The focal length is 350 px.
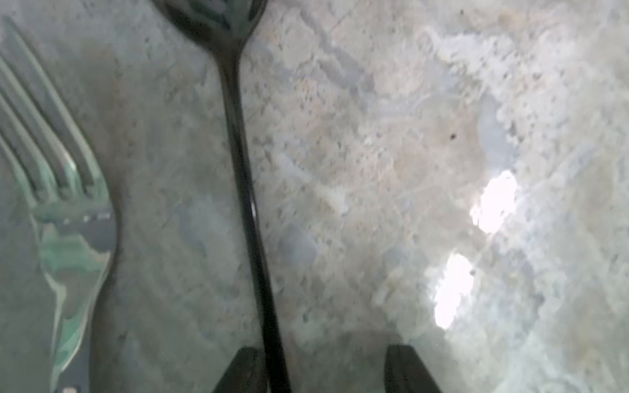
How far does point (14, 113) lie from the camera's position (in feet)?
0.34

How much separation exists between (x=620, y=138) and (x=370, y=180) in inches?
2.78

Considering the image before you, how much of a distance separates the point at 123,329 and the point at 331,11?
104mm

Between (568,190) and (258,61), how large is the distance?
0.09 metres

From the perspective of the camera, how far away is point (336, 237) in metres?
0.10

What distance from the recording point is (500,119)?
0.10m

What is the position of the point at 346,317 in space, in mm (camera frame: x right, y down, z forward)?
(9, 32, 104)

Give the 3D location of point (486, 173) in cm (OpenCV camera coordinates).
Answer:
(4.8, -0.6, 9.8)

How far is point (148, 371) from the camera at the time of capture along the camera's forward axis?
0.11 m

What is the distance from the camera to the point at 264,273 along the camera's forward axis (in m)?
0.10

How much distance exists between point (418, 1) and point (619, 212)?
0.258 ft

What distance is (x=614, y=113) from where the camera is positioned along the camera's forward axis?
9.5 centimetres

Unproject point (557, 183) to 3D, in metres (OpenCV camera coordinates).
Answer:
(0.068, -0.004, 0.097)

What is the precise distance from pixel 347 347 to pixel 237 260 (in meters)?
0.04

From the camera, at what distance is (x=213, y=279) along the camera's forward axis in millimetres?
105

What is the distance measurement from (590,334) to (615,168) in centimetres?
4.4

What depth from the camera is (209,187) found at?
103 mm

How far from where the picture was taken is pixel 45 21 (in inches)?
3.98
